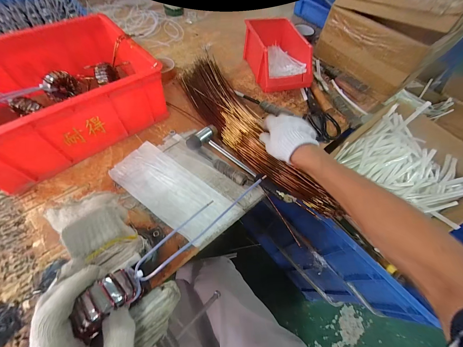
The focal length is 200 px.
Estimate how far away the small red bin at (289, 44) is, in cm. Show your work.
Edges: (278, 18), (278, 91)
Actual size ~ 23.3 cm
Apparent size = 91 - 18 = 73 px
Depth = focal length * actual size / apparent size = 200 * 23.3 / 73 = 63.8 cm
